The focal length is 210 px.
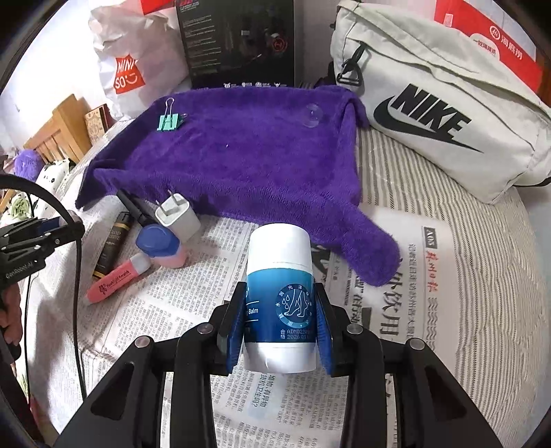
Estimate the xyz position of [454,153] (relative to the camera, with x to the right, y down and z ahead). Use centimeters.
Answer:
(20.3, -9.5, 17.2)

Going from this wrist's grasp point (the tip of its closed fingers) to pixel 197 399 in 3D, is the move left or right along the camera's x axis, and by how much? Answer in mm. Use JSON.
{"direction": "left", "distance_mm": 24}

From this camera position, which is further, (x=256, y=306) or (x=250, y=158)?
(x=250, y=158)

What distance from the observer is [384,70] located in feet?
0.553

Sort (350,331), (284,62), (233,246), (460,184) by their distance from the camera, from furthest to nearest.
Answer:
(284,62), (460,184), (233,246), (350,331)

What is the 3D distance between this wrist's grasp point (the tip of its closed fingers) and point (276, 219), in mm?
56

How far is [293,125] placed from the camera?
0.803 feet

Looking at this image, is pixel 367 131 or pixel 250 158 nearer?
pixel 250 158

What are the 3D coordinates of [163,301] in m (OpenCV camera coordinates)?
(-0.091, 0.052, 0.140)

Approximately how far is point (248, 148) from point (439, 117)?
22.4 centimetres

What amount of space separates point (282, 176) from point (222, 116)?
0.548ft

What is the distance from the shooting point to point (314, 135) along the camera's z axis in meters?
0.231

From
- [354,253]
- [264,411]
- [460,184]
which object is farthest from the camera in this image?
[460,184]

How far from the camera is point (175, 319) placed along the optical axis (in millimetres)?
133

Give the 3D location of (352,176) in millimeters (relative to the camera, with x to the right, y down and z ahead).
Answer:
(54, -44, 150)

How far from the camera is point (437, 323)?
11.7 centimetres

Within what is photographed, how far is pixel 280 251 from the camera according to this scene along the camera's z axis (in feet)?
0.333

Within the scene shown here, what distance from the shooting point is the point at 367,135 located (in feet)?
0.798

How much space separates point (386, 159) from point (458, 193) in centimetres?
10.6

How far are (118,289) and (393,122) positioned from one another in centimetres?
34.8

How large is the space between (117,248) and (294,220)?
170 mm

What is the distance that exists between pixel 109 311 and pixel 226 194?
148 millimetres

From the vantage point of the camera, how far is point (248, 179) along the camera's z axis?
7.70 inches

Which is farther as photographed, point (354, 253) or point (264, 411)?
point (354, 253)

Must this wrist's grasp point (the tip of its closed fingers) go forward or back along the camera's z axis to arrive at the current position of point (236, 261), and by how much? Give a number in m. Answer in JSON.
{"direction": "forward", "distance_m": 0.027}

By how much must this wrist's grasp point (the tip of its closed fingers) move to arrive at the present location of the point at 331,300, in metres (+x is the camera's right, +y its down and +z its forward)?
(0.033, 0.009, 0.009)

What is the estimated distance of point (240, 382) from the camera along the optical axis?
0.109 m
